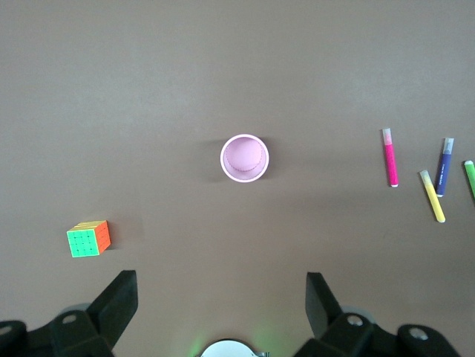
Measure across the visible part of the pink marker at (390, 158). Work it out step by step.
Actual span ≈ 13.0 cm
Edge pixels: (386, 129), (394, 187)
Apparent span = sqrt((394 - 386)^2 + (187 - 129)^2) = 59 px
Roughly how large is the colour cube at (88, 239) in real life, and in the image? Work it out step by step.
Actual span ≈ 7.8 cm
Edge pixels: (86, 221), (91, 255)
Apparent span = sqrt((91 - 86)^2 + (255 - 221)^2) = 34 px
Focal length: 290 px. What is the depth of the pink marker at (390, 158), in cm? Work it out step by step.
Distance from the camera = focal length * actual span / apparent span = 290 * 13.0 / 59 = 63.9 cm
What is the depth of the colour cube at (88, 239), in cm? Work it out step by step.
Distance from the camera = focal length * actual span / apparent span = 290 * 7.8 / 34 = 66.5 cm
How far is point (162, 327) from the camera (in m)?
0.716
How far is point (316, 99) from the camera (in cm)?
61.1
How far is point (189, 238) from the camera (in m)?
0.671
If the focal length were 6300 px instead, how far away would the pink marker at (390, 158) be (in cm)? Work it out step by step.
Distance from the camera = focal length * actual span / apparent span = 6300 * 13.0 / 59 = 1388.1 cm
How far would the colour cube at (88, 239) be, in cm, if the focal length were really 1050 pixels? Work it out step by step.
Distance from the camera = focal length * actual span / apparent span = 1050 * 7.8 / 34 = 240.9 cm
